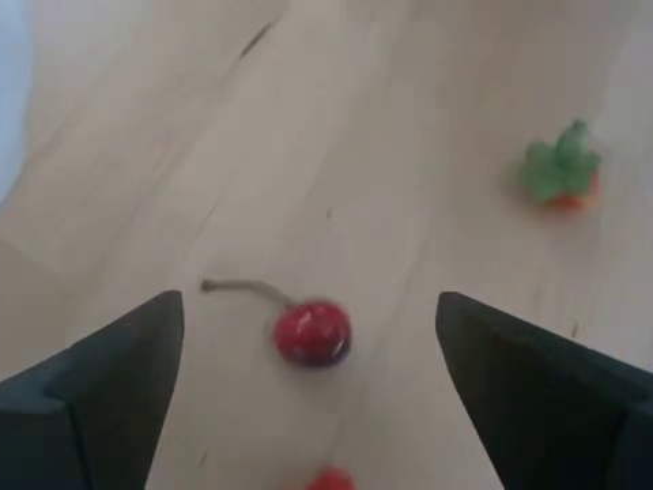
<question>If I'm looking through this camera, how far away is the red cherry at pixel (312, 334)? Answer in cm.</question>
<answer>Approx. 14.3cm</answer>
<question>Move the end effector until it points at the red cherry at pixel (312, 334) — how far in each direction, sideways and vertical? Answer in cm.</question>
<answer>Right by 0.5cm, down by 2.1cm</answer>
